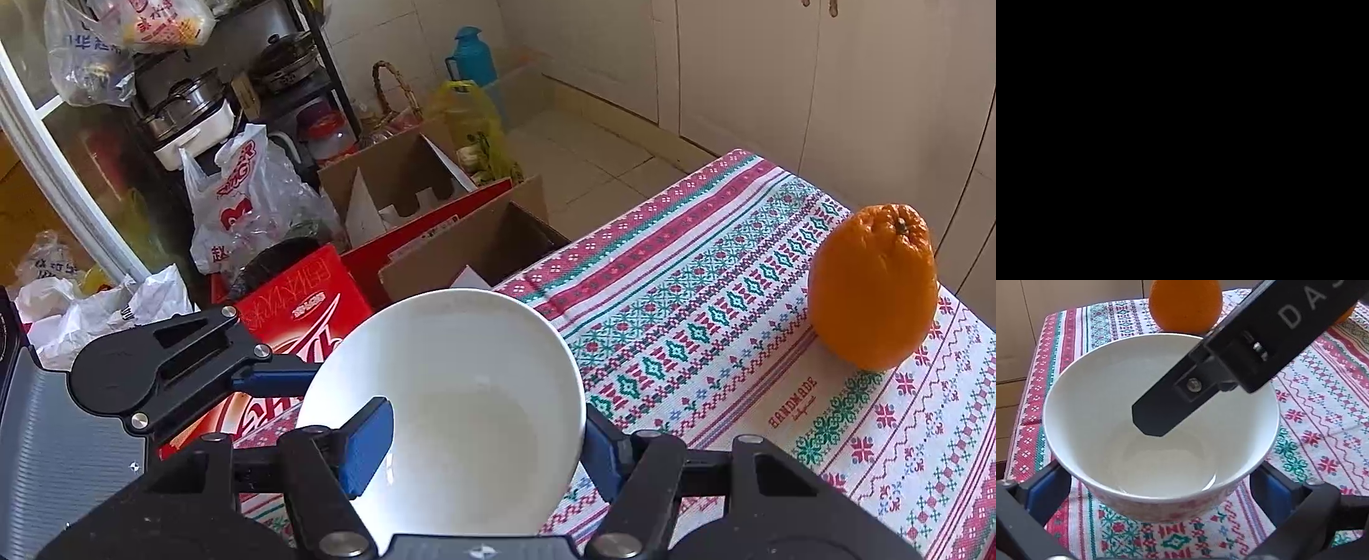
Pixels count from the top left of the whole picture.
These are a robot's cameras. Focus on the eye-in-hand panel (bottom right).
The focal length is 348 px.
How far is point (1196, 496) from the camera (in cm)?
11.2
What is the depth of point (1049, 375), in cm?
32.6
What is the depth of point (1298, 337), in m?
0.08
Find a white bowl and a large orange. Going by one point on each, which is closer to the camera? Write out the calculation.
White bowl: at (1165, 464), depth ≈ 18.3 cm
Large orange: at (1185, 293), depth ≈ 33.9 cm
Comparison: 18.3 < 33.9
Closer to the camera: white bowl
